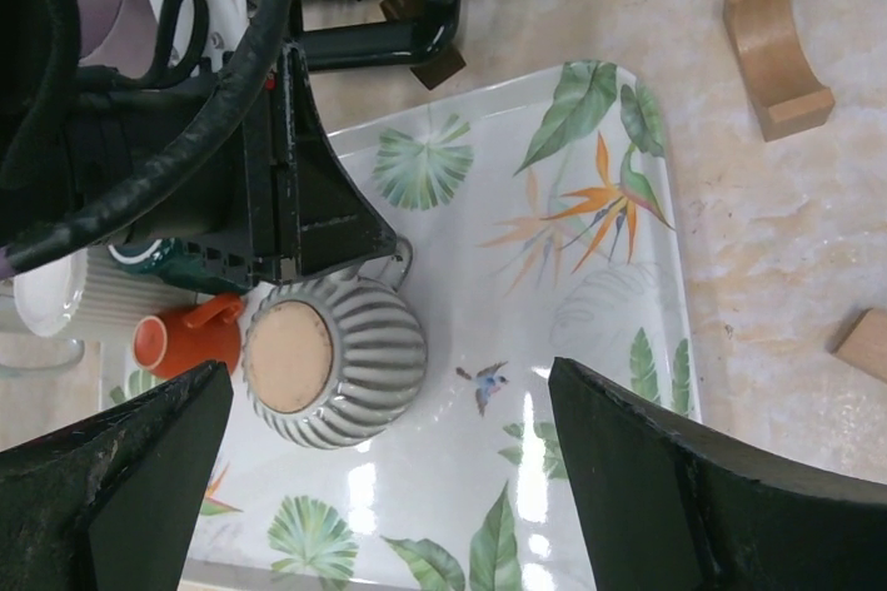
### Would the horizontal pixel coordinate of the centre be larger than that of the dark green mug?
yes

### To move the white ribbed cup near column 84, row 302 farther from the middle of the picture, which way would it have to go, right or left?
left

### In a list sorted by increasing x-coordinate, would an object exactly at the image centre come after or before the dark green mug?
after

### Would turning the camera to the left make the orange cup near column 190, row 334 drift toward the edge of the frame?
no

